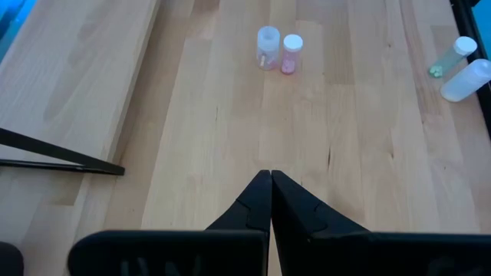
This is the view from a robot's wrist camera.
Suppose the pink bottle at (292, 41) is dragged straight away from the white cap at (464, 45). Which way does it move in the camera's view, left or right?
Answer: left
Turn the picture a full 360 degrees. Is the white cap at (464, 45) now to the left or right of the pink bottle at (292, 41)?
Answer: right
